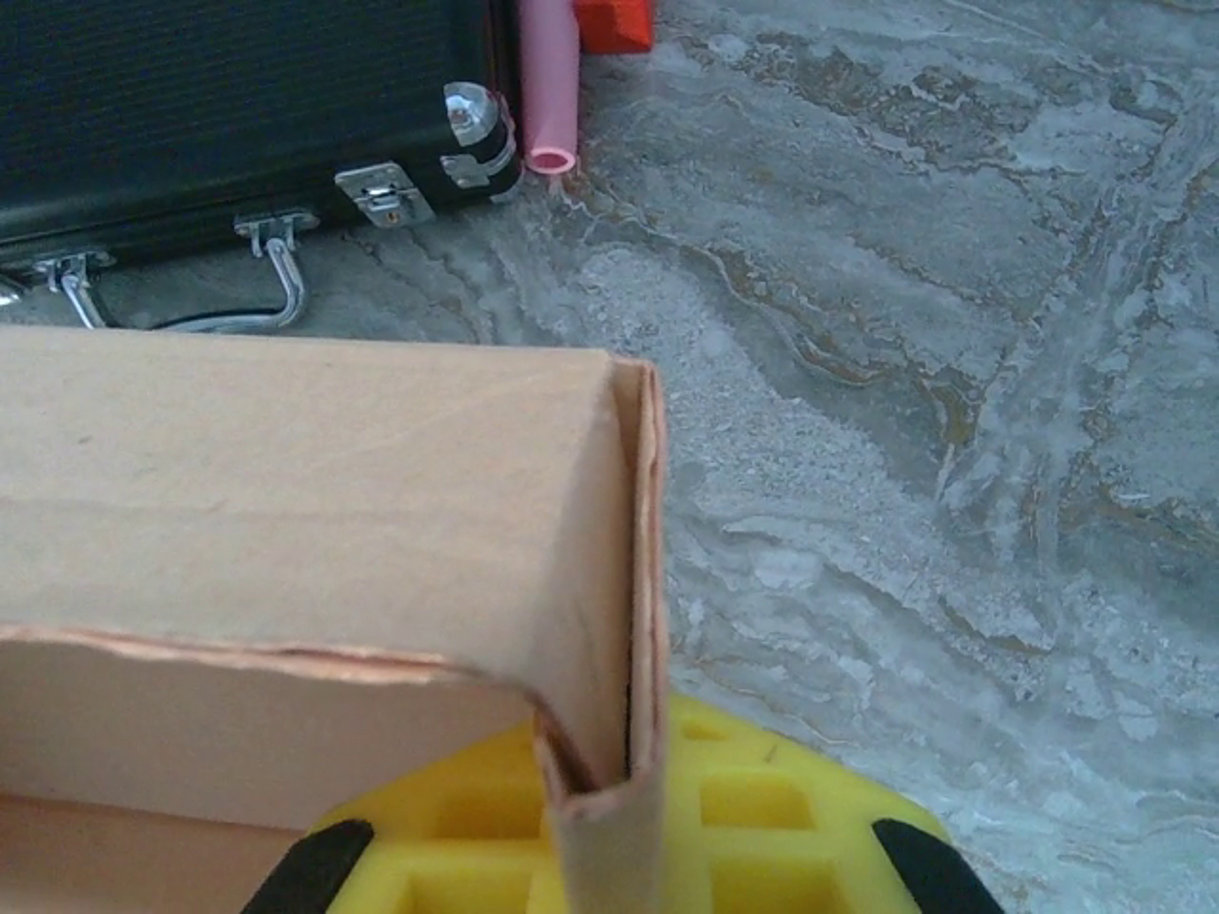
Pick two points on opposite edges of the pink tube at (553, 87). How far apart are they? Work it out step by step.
Actual size: about 2.3 cm
Edges: (522, 87), (578, 87)
Size in pixels = 578 - 522 = 56 px
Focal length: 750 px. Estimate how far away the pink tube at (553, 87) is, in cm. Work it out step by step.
Distance = focal length * actual size / size in pixels = 750 * 2.3 / 56 = 30.8 cm
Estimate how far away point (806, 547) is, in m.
0.28
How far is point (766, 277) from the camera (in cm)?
30.0
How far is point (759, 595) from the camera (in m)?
0.28
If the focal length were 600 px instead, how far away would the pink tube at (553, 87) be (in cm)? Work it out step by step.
Distance = focal length * actual size / size in pixels = 600 * 2.3 / 56 = 24.6 cm
